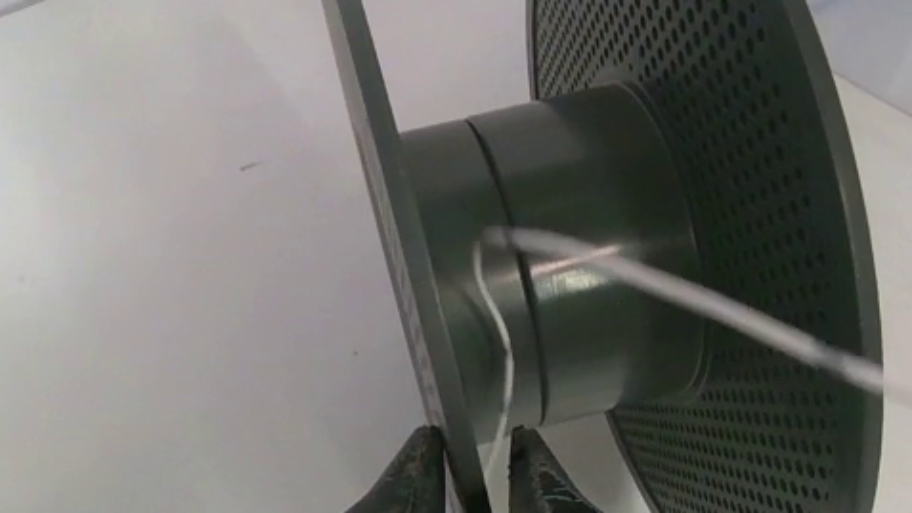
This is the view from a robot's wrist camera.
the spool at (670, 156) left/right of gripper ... right
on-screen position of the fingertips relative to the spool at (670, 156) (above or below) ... below
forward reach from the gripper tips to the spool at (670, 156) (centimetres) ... 5.1
